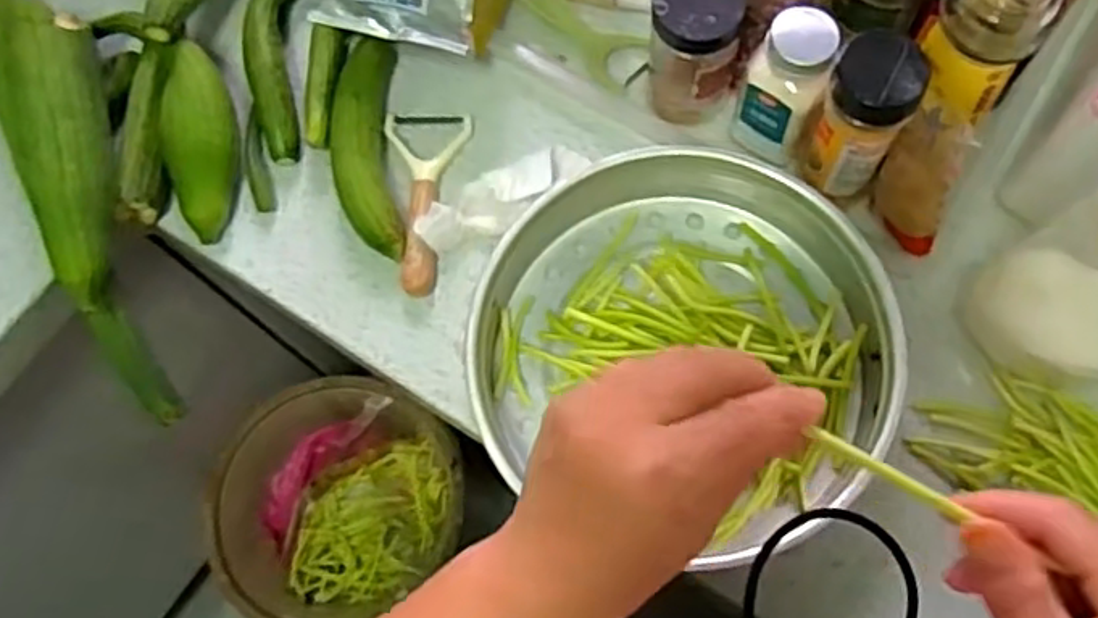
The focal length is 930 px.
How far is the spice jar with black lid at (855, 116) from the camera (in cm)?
58.5
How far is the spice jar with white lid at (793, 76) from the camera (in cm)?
61.9
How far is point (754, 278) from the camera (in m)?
0.561
